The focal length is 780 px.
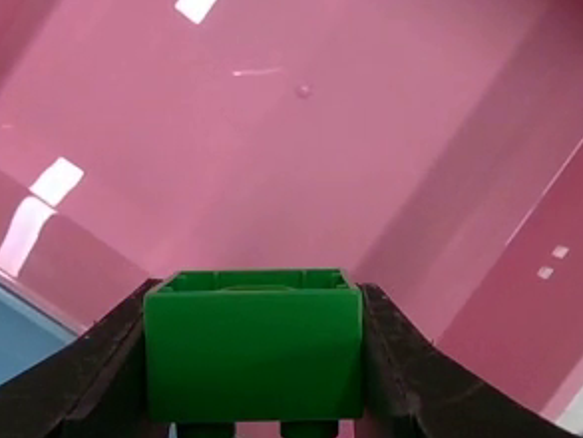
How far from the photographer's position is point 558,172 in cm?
23.7

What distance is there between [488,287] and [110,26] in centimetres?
13.5

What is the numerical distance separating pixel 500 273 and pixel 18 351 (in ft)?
0.48

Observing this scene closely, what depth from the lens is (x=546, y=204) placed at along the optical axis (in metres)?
0.23

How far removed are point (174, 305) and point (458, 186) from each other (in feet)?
0.46

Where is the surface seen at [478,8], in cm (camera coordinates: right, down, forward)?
(5.5, -6.2, 22.8)

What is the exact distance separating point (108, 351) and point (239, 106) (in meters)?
0.13

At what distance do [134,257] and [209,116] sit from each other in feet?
0.16

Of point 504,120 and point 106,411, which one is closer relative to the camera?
point 106,411

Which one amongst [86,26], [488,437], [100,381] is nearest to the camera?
[488,437]

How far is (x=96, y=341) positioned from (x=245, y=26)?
13.6 centimetres

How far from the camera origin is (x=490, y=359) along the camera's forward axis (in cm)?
20.5

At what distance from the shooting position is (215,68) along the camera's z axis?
0.23 m

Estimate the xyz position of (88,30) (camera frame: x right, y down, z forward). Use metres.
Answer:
(-0.058, -0.054, 0.223)

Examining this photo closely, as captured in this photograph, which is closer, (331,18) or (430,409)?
(430,409)

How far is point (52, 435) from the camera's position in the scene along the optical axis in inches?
3.08

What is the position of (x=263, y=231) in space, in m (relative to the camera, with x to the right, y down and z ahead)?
(-0.008, 0.004, 0.233)

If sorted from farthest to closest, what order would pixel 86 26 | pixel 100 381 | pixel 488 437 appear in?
pixel 86 26
pixel 100 381
pixel 488 437

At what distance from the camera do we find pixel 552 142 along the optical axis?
0.23 meters

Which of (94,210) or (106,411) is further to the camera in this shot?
(94,210)

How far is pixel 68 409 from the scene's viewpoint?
0.09 m

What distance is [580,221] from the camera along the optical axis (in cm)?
20.7

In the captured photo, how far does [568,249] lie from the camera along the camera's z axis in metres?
0.20
